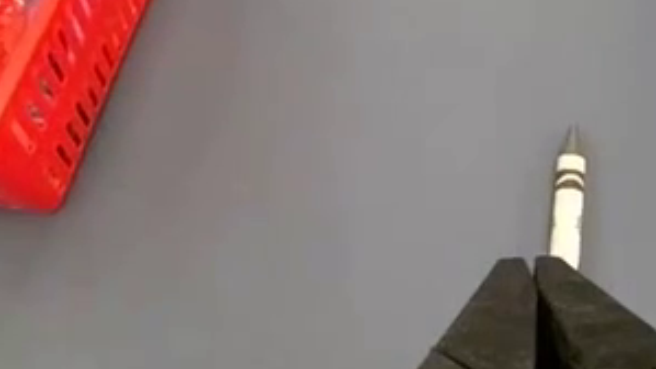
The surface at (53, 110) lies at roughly 0.202 m from the camera.
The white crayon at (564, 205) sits 0.198 m from the camera.
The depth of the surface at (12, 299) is 0.216 m.
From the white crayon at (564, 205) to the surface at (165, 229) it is 0.116 m.
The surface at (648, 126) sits 0.213 m from the camera.
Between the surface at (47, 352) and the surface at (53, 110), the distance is 0.065 m.
